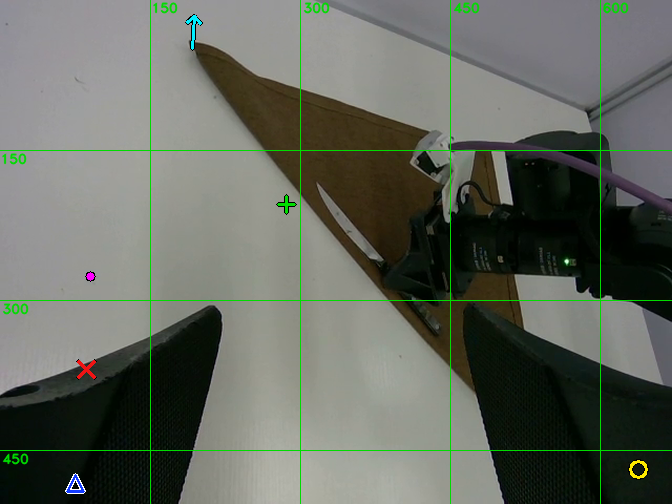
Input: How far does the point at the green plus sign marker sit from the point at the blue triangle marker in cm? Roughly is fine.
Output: I'd say 39 centimeters.
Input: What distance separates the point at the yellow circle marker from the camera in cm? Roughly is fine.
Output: 6 centimeters from the camera.
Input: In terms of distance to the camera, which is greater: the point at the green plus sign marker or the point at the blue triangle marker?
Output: Farther: the point at the green plus sign marker
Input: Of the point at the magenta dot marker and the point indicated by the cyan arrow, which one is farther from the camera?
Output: The point indicated by the cyan arrow lies farther out.
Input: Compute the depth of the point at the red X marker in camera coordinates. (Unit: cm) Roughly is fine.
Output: Around 9 centimeters.
